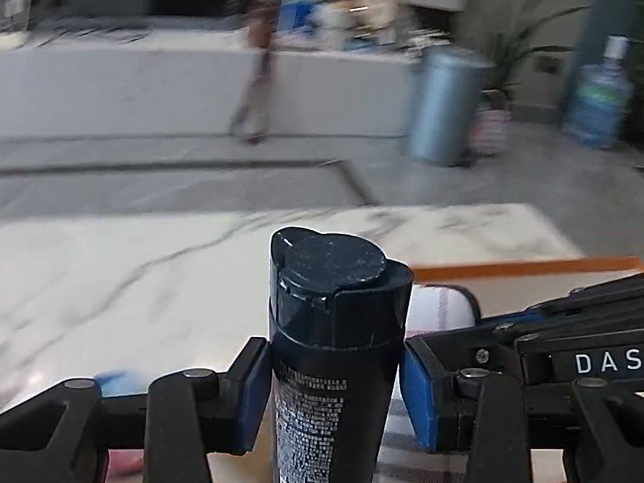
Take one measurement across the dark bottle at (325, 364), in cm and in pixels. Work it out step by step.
Physical size ≈ 3.1 cm
Edge pixels: (271, 364), (398, 364)
Size in pixels = 398 − 271 = 127 px
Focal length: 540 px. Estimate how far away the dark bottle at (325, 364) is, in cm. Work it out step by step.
Distance from the camera = focal length × physical size / size in pixels = 540 × 3.1 / 127 = 13.2 cm
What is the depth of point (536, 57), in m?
2.447
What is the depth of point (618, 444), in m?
0.069
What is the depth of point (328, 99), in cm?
189.7
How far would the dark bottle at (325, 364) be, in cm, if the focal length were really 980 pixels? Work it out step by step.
Distance from the camera = focal length × physical size / size in pixels = 980 × 3.1 / 127 = 23.9 cm
